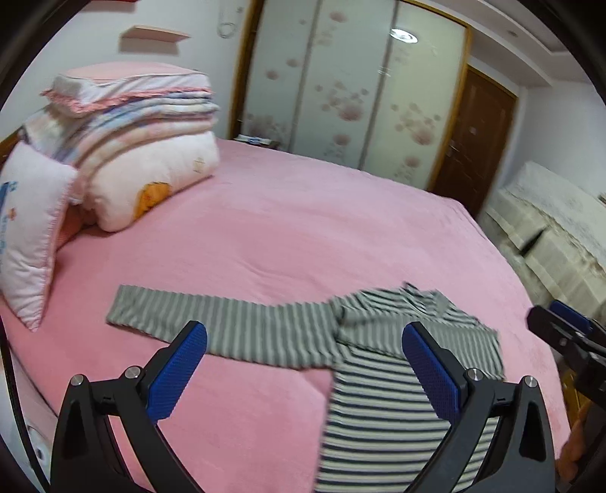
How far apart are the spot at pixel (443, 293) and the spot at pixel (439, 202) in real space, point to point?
Roughly 100.1 cm in a straight line.

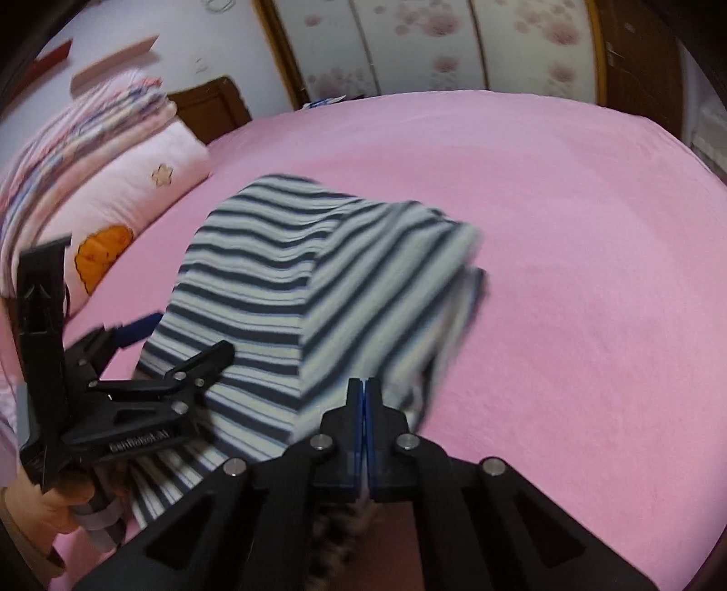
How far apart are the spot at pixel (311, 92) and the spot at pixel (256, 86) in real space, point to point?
Roughly 45.5 cm in a straight line.

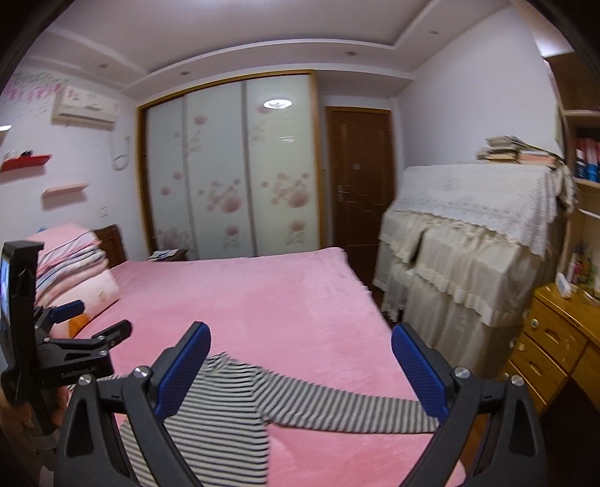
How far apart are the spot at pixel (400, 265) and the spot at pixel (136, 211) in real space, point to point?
Roughly 281.8 cm in a straight line.

